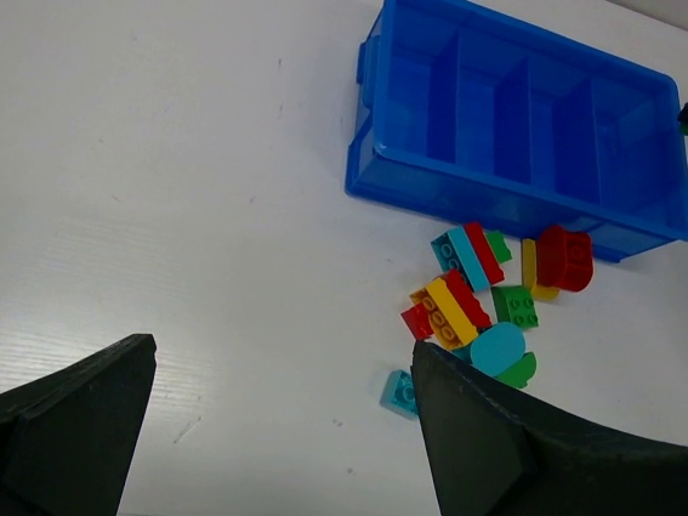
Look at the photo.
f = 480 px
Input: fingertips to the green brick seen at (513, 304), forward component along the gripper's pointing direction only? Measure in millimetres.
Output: approx. 206 mm
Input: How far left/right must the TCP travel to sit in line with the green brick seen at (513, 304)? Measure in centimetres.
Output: 21.2 cm to the right
